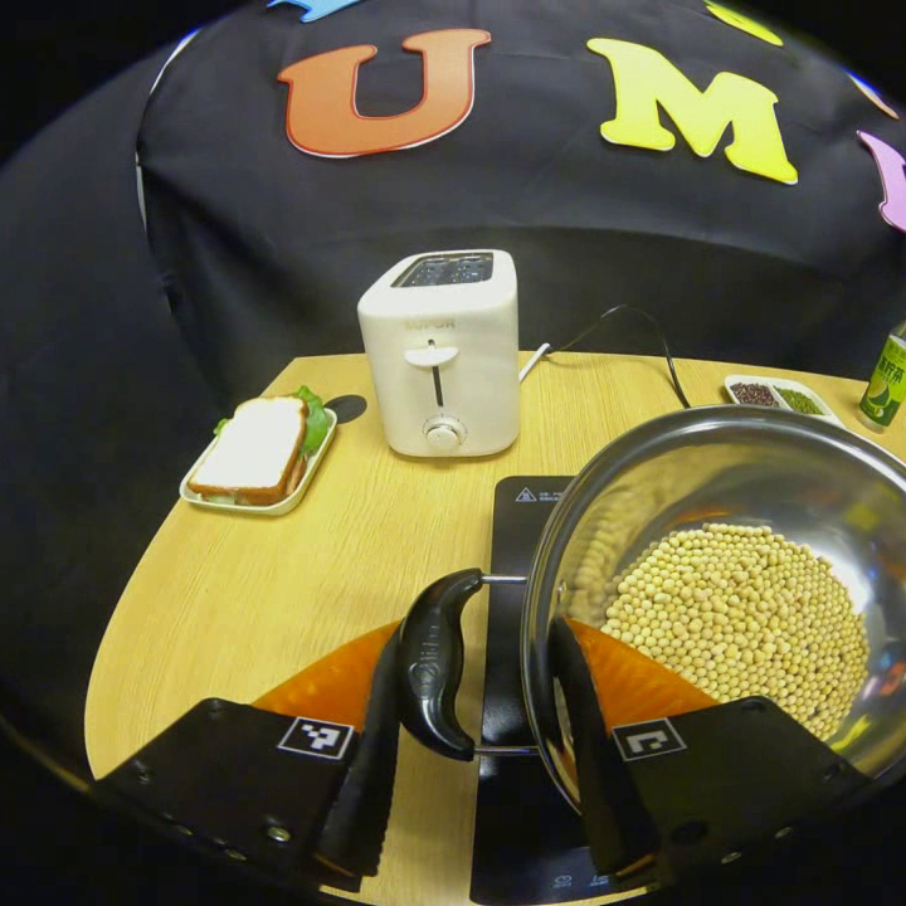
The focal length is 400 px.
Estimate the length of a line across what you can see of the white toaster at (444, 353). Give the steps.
Real span ~ 11.0 cm
Endpoints: (369, 358), (517, 350)
Span in the image = sqrt((517 - 369)**2 + (358 - 350)**2) = 148 px
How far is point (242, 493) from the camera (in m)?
0.276
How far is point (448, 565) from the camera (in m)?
0.265
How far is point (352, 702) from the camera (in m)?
0.083
